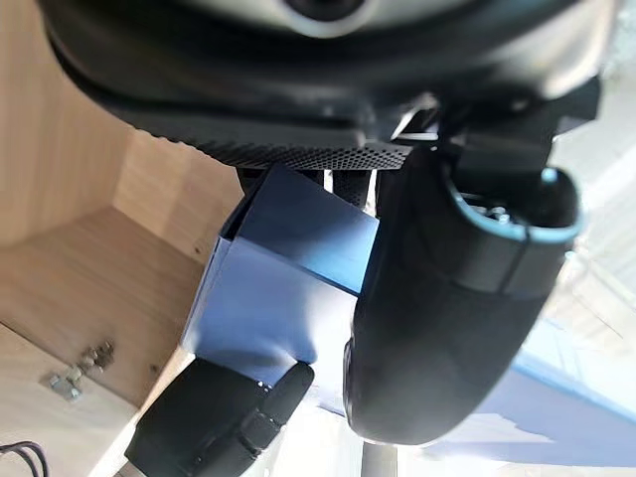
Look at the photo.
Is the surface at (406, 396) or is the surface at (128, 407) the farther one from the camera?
The surface at (128, 407)

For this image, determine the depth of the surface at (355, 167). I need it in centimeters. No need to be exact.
12 centimetres

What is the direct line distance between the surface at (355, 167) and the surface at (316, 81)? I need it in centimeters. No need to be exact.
7 centimetres

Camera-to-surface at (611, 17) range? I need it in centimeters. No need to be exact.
4 centimetres

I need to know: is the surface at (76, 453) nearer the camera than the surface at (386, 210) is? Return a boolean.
False

